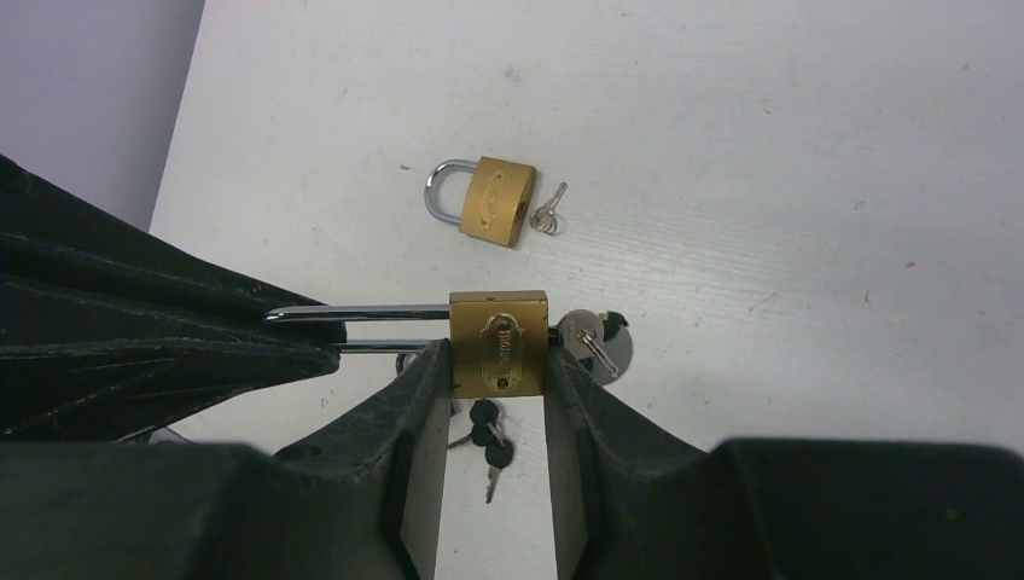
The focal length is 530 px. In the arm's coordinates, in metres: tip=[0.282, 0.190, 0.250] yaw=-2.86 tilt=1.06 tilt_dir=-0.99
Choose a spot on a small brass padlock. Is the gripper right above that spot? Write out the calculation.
Small brass padlock: at (499, 319)
Spot straight below the gripper: (497, 353)
Error right in the image: about 0.008 m
Error up in the image: about 0.008 m
Image right, in the arm's axes = (cos(yaw), sin(yaw)) = (cos(-2.86), sin(-2.86)) = (-0.961, -0.278)
Image up, in the arm's axes = (-sin(yaw), cos(yaw)) = (0.278, -0.961)
Move = error right * image right + error up * image up = 0.008 * (-0.961, -0.278) + 0.008 * (0.278, -0.961) = (-0.005, -0.010) m
Target = tip + move = (0.282, 0.190) + (-0.005, -0.010) = (0.277, 0.180) m
Length of the move = sqrt((-0.005)^2 + (-0.010)^2) = 0.011 m
Lined up (within 0.02 m)? 0.011 < 0.02, so yes
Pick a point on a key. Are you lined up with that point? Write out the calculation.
Key: at (499, 453)
Spot straight below the gripper: (497, 353)
Error right in the image: about -0.128 m
Error up in the image: about -0.079 m
Image right, in the arm's axes = (cos(yaw), sin(yaw)) = (cos(-2.86), sin(-2.86)) = (-0.961, -0.278)
Image up, in the arm's axes = (-sin(yaw), cos(yaw)) = (0.278, -0.961)
Move = error right * image right + error up * image up = -0.128 * (-0.961, -0.278) + (-0.079) * (0.278, -0.961) = (0.101, 0.112) m
Target = tip + move = (0.282, 0.190) + (0.101, 0.112) = (0.383, 0.302) m
Length of the move = sqrt(0.101^2 + 0.112^2) = 0.151 m
Lined up (within 0.02 m)? 0.151 >= 0.02, so no
